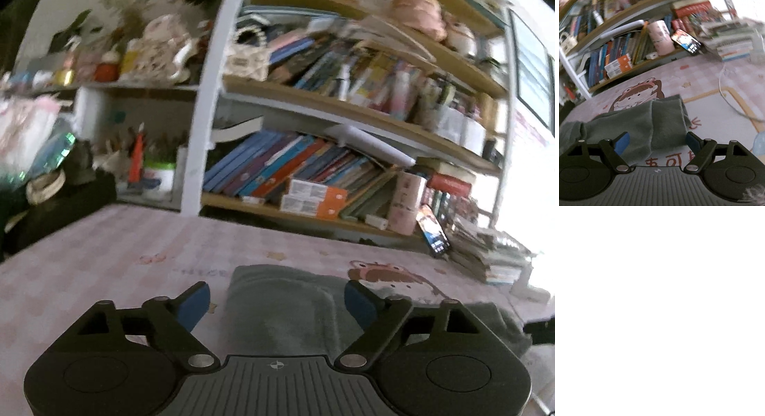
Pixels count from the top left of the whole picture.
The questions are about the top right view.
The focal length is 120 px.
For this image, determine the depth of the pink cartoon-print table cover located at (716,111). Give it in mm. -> 194
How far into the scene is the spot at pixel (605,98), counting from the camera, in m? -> 0.496
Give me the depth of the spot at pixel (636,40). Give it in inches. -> 21.8
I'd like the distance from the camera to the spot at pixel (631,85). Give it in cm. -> 48.4
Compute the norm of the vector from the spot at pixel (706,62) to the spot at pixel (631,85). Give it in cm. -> 30.9
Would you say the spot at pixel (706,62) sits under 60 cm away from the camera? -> yes
